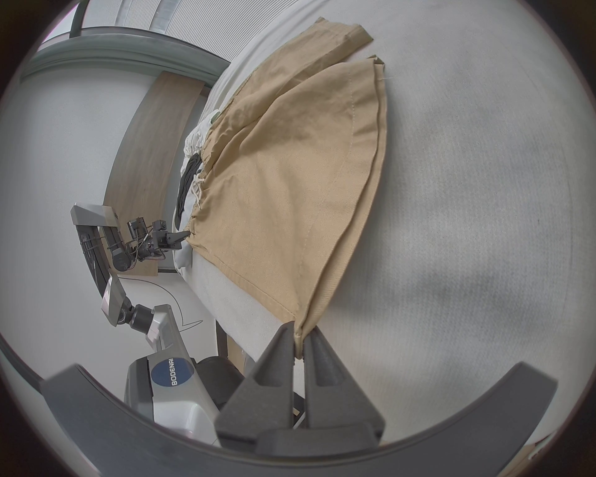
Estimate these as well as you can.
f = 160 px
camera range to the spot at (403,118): 8.4 cm
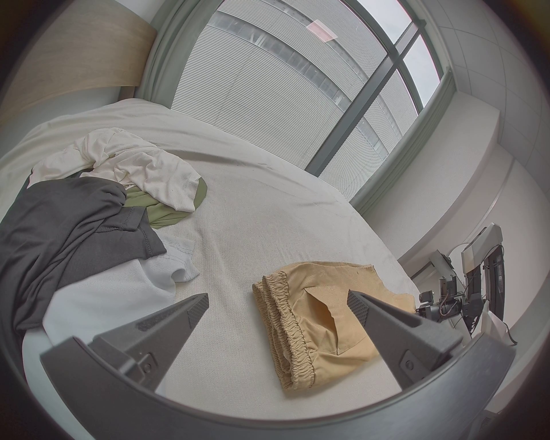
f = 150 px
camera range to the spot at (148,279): 12.3 cm
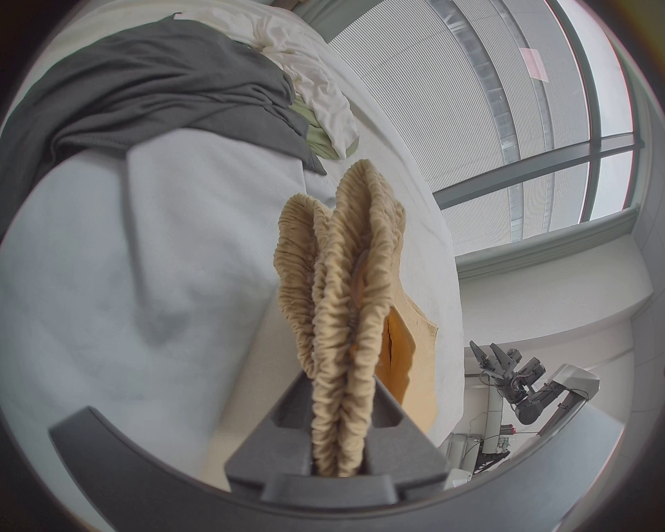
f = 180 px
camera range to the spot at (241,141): 10.7 cm
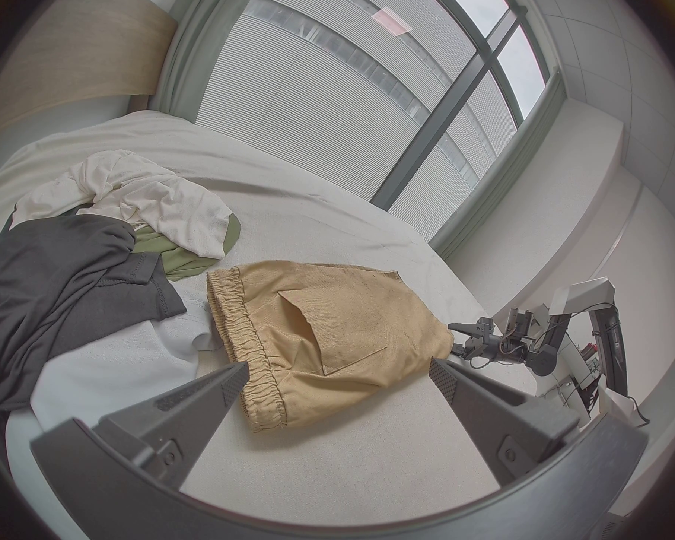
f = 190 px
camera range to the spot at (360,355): 20.7 cm
